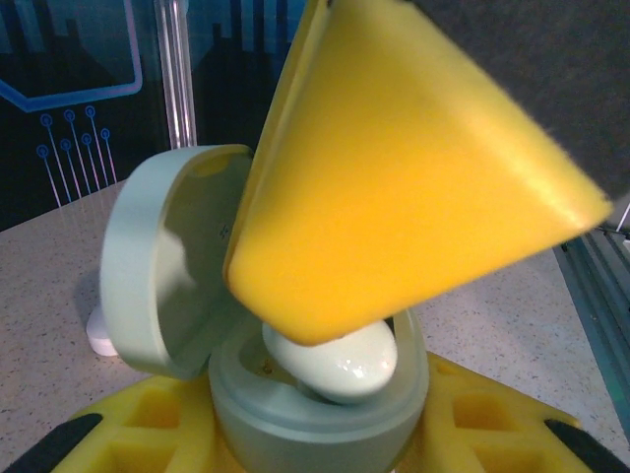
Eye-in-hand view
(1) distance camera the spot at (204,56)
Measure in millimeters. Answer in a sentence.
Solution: The spot at (204,56) appears at a camera distance of 707 mm.
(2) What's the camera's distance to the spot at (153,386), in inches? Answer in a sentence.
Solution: The range from the camera to the spot at (153,386) is 2.7 in.
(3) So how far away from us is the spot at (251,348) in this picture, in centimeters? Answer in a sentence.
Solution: The depth of the spot at (251,348) is 7.1 cm.
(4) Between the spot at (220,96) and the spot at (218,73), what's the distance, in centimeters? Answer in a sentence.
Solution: The Euclidean distance from the spot at (220,96) to the spot at (218,73) measures 4.0 cm.
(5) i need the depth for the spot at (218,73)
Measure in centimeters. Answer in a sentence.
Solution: Seen from the camera, the spot at (218,73) lies at a depth of 71.3 cm.
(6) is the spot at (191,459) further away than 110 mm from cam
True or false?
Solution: False
